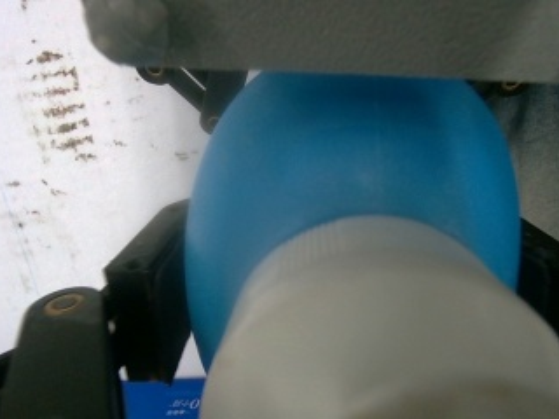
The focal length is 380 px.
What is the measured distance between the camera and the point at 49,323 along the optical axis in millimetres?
79

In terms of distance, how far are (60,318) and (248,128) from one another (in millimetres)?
58

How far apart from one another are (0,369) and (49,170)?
0.230 metres

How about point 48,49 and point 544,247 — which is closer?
point 544,247

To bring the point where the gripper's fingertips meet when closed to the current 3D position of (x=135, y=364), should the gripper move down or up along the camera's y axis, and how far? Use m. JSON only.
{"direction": "down", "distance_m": 0.030}

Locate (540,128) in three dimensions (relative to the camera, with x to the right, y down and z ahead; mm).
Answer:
(255, -79, 356)

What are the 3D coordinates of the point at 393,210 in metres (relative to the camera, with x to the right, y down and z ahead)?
(0.024, 0.000, 0.079)

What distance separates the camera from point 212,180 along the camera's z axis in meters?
0.093

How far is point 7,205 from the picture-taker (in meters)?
0.283

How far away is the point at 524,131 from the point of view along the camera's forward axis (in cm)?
36.3

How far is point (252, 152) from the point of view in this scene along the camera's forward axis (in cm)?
8.8

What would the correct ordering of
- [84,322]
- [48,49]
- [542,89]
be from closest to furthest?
1. [84,322]
2. [48,49]
3. [542,89]

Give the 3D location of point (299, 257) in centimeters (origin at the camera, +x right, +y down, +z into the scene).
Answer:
(0.4, 0.9, 7.1)

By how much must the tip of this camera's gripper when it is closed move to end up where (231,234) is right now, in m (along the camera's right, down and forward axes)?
(-0.025, -0.002, -0.025)

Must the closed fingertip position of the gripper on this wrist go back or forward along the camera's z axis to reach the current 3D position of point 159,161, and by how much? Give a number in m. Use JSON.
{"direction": "forward", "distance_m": 0.153}

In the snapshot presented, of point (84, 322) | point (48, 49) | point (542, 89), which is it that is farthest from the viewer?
point (542, 89)

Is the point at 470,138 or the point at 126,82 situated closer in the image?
the point at 470,138

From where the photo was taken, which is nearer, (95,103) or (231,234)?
(231,234)

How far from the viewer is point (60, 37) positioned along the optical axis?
244mm

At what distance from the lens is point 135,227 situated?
28.3cm

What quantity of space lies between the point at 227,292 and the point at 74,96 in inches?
8.99

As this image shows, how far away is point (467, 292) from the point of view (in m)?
0.059

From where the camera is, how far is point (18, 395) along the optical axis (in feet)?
0.204

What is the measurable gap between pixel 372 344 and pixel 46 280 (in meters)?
0.318

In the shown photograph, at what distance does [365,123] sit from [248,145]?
2.7cm

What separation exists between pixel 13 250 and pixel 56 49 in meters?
0.154

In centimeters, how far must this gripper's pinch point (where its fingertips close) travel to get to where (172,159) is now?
18.1
